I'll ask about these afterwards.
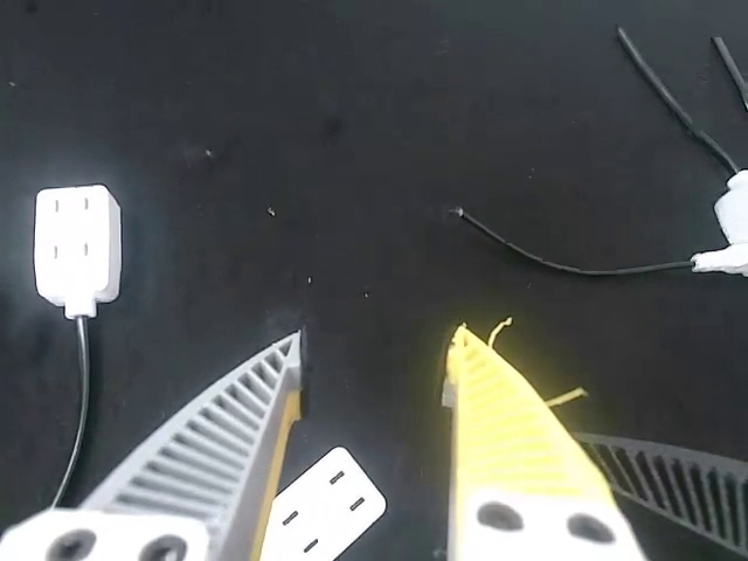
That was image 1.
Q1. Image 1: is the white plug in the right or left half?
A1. Left

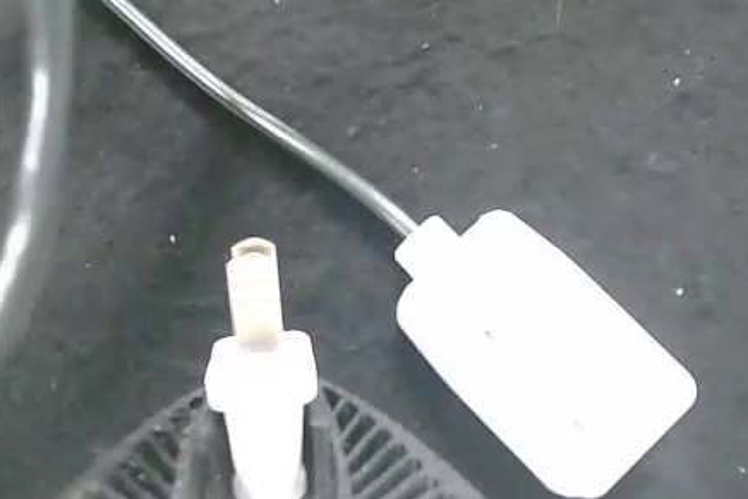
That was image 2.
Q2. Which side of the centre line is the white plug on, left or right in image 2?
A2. Right

